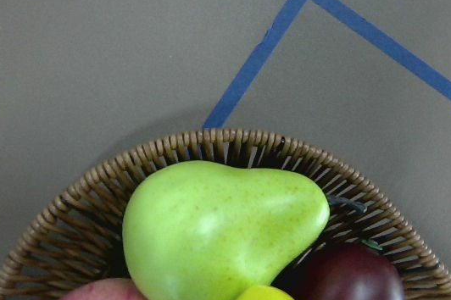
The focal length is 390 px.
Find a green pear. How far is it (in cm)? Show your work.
Pixel: (212, 229)
Opposite edges: (128, 268), (310, 180)
Apparent span = √((310 - 128)² + (268 - 180)²) = 202 px
Physical span ≈ 8.8 cm
Distance from the camera = focal length · physical span / apparent span = 390 · 8.8 / 202 = 17.0 cm
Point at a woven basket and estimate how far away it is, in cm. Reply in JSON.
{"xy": [70, 247], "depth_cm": 20.0}
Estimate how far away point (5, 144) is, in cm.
22.2
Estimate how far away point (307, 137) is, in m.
0.24
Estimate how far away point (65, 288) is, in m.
0.20
